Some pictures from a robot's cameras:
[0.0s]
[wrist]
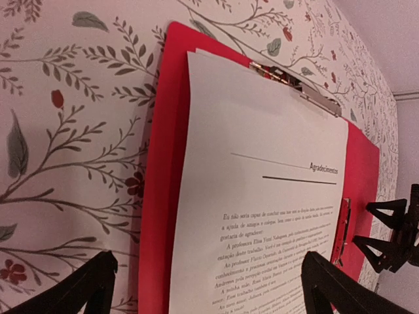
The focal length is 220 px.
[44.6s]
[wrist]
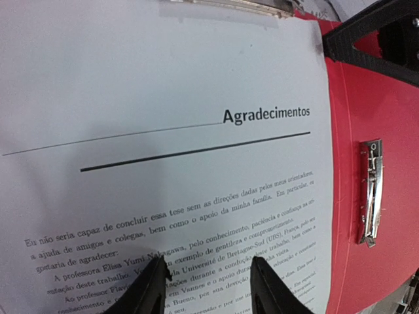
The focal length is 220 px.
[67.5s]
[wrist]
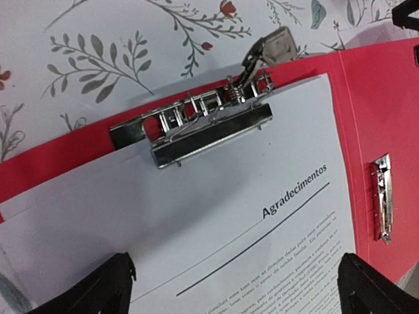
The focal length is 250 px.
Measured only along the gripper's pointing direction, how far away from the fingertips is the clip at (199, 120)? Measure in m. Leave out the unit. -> 0.053
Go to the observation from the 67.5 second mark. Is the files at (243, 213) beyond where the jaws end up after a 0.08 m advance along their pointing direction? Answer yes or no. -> No
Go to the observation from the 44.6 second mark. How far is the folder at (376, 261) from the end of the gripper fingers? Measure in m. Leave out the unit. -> 0.213
